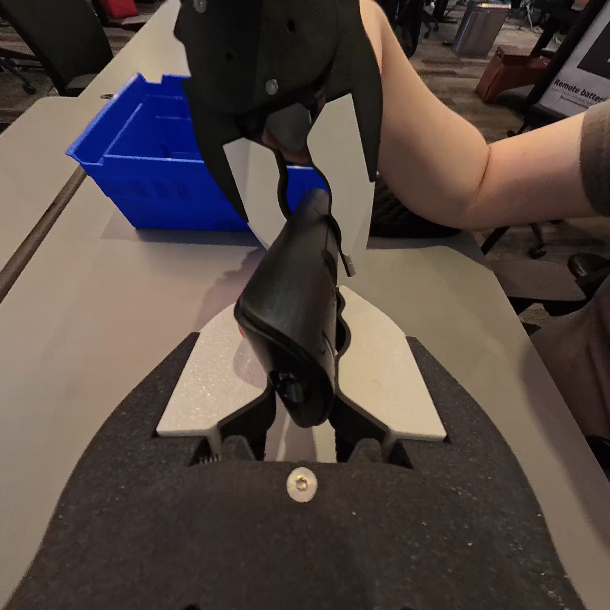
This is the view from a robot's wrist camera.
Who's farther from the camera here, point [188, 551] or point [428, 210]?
point [428, 210]

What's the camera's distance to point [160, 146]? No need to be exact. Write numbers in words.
forty-one centimetres

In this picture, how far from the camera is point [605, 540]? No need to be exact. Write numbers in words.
twenty centimetres

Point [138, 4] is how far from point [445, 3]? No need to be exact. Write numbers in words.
four hundred seven centimetres

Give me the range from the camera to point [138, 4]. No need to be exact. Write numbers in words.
three hundred thirty-five centimetres

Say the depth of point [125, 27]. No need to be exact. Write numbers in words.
two hundred eighty-three centimetres

